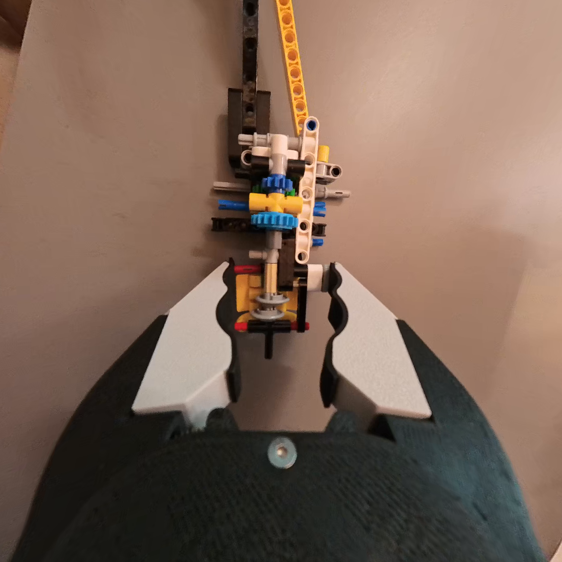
Is the distance from the camera to the yellow cross connector at [274, 203] smaller than the distance from the camera to the yellow block at [247, 292]?
yes
Tell me the distance between the camera and the long black beam at [251, 48]. I need it in cm. Tell me briefly.
Depth: 13.6 cm.
Please report the distance between the lens and the grey tabletop at [103, 151]. I need it in cm. Tell me briefly.
The depth is 14.7 cm.
Which of these is closer to the viewer: the long yellow beam at [293, 57] or the spot at [532, 202]? Tell me briefly.
The long yellow beam at [293, 57] is nearer the lens.
What's the distance between the spot at [532, 202] and the yellow block at [247, 292]? I need it in cm. Tell me briefly.
It's about 22.6 cm.
what depth is the darker blue gear at [277, 182] at
I need it in cm. Tell me briefly.
11.0 cm.
Is the spot at [387, 361] in front of the spot at [89, 1], as seen from the camera?
yes
